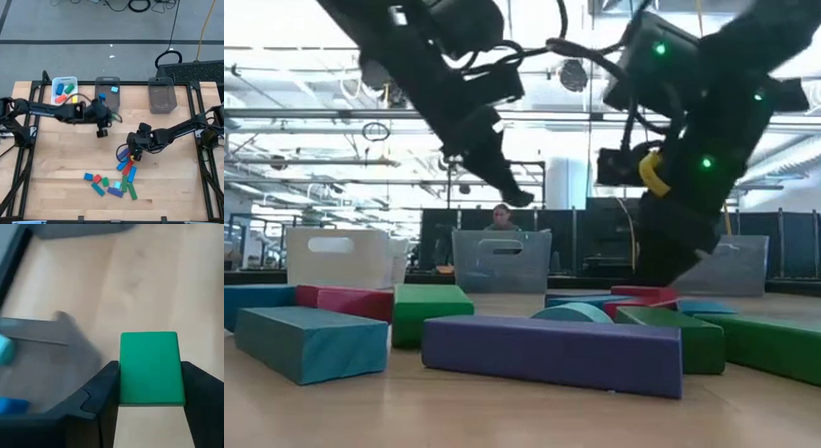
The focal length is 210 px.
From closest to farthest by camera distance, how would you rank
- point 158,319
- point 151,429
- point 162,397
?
point 162,397 → point 151,429 → point 158,319

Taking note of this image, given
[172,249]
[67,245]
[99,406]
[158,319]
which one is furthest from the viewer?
[67,245]

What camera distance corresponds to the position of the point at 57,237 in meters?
0.348

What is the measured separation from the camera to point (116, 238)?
1.013ft

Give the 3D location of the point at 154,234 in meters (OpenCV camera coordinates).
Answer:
(0.058, -0.139, 0.288)

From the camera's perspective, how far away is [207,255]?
248mm

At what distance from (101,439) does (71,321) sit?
12.6 centimetres

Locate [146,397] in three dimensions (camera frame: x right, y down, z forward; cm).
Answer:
(1.6, 2.8, 9.4)

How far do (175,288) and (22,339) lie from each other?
8.36 inches

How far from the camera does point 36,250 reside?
35.9cm

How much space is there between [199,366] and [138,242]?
188 mm

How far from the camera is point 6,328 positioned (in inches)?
11.21

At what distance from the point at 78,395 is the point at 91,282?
243 mm

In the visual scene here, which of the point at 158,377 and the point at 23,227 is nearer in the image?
the point at 158,377

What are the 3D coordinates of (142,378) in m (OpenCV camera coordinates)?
(0.014, 0.020, 0.099)

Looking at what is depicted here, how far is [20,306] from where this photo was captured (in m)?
0.324

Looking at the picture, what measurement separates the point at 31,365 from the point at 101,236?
210 mm

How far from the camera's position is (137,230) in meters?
0.301

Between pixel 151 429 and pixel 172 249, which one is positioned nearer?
pixel 151 429

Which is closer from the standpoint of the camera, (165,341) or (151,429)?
(165,341)

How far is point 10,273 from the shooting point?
345 mm

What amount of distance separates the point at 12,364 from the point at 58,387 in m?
0.081

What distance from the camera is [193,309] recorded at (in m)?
0.230
